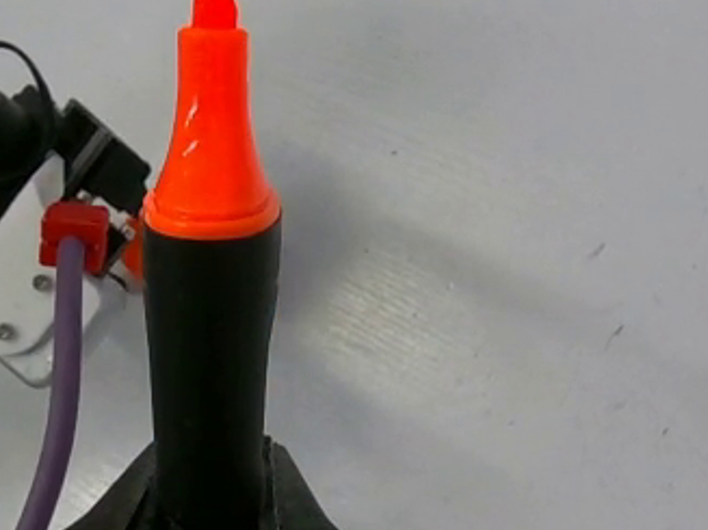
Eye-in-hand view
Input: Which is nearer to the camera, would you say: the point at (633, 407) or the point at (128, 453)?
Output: The point at (633, 407).
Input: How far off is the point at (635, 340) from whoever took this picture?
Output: 362 millimetres.
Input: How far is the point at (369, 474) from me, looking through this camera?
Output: 376 millimetres.
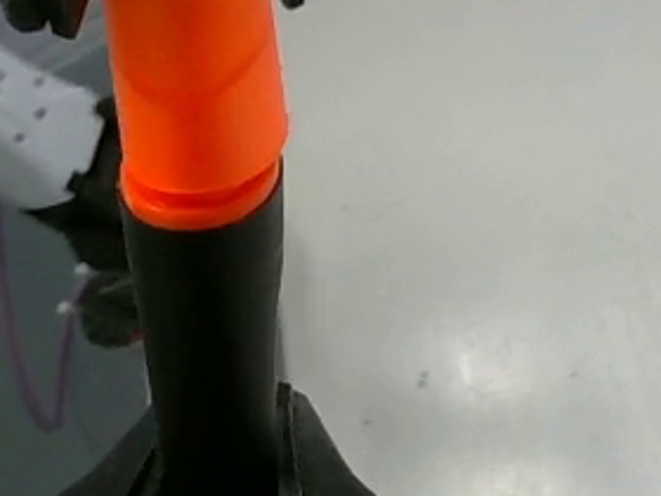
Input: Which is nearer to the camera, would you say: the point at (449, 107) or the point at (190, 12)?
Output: The point at (190, 12).
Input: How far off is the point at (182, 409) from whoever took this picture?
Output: 106 millimetres.
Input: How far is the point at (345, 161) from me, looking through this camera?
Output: 623 millimetres.
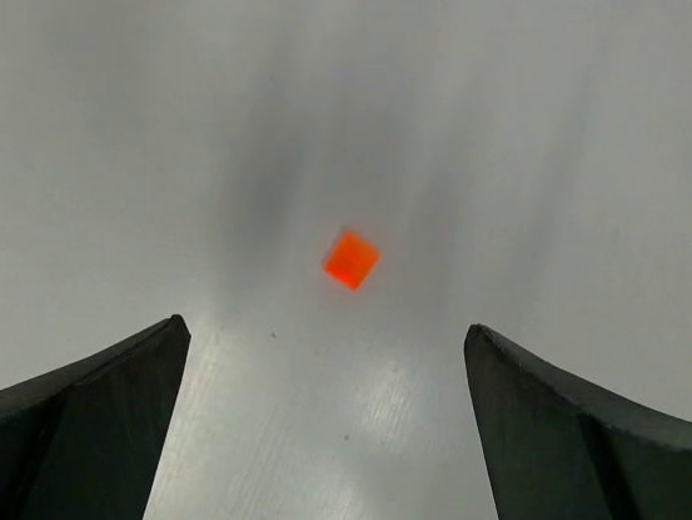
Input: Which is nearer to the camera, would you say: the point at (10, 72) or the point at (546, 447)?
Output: The point at (546, 447).
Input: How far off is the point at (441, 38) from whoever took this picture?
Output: 338 millimetres.
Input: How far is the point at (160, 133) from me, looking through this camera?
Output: 312 millimetres.
